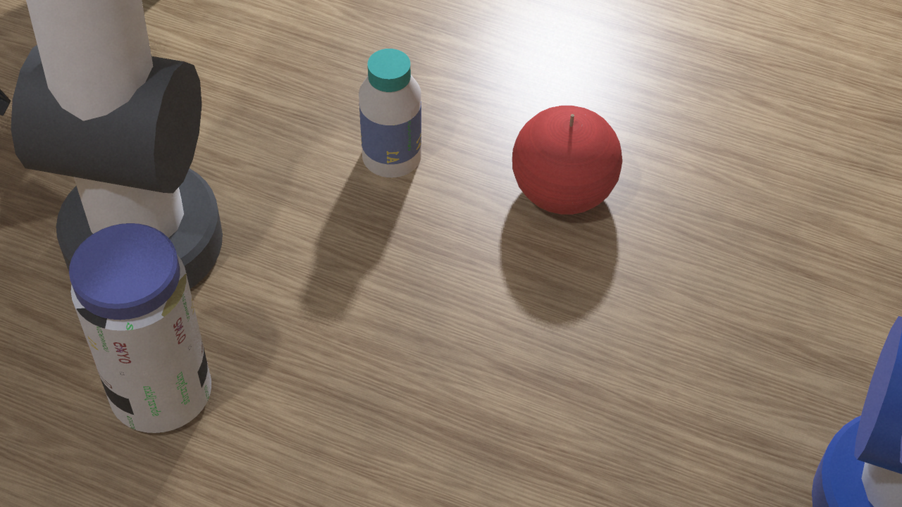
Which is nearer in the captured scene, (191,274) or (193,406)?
(193,406)

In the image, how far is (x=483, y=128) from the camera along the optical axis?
103.9 cm

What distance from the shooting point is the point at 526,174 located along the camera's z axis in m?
0.951

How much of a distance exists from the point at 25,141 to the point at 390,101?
9.89 inches

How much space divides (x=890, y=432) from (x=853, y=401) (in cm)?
17.5

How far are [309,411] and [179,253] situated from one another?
0.466 feet

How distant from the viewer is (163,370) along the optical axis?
81.7cm

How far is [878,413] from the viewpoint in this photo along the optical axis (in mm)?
726

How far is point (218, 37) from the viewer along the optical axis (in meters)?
1.094

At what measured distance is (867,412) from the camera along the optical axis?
775 mm

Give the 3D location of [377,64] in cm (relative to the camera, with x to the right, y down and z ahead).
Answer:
(-5.1, -13.2, 94.4)

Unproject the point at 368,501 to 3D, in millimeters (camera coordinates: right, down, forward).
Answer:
(-52, 155, 847)

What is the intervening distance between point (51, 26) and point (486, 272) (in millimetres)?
344

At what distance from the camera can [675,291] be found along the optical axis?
948 mm

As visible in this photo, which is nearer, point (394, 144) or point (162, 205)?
point (162, 205)

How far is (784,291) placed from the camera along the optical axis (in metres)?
0.950

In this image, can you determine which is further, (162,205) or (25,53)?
(25,53)
